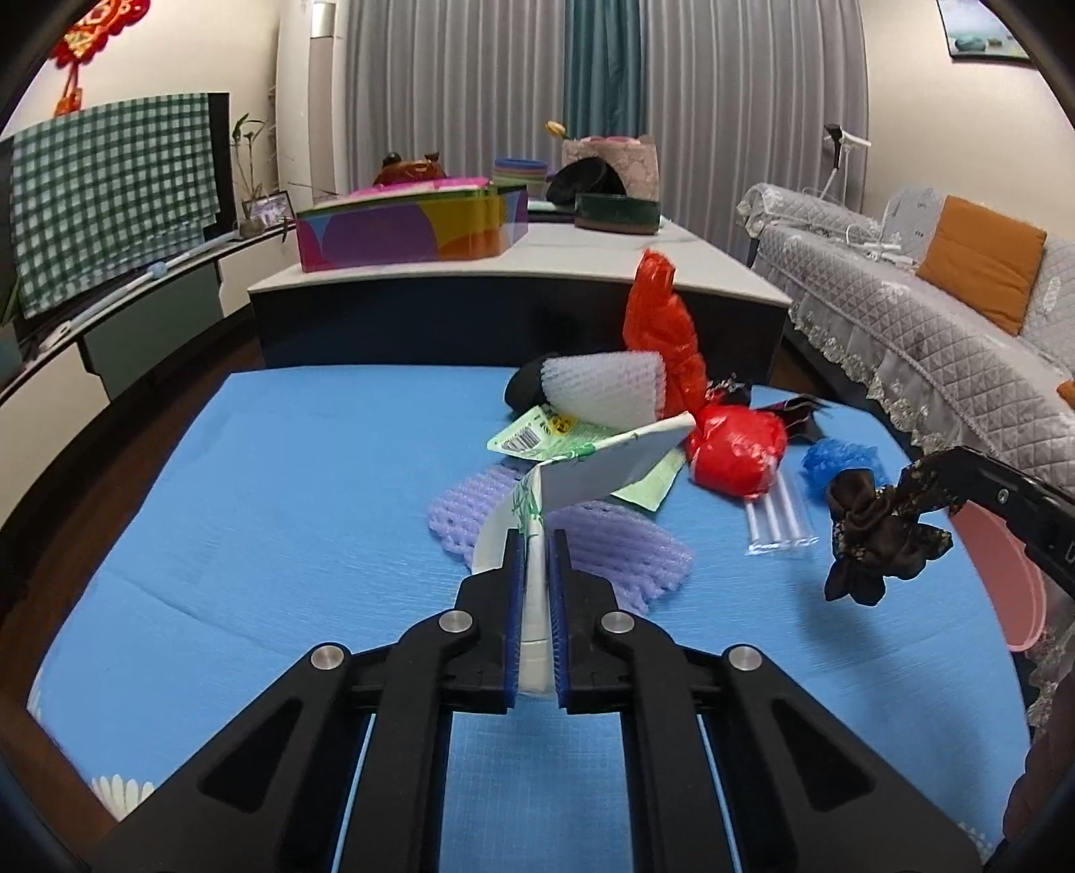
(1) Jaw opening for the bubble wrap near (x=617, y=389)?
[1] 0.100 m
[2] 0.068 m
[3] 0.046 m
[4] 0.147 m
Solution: [3] 0.046 m
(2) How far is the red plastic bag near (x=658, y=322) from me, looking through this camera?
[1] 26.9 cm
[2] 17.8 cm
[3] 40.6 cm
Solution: [1] 26.9 cm
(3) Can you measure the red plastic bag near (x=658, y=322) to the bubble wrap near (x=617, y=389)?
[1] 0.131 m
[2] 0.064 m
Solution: [2] 0.064 m
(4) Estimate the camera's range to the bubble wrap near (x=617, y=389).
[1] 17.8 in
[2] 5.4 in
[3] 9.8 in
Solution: [3] 9.8 in
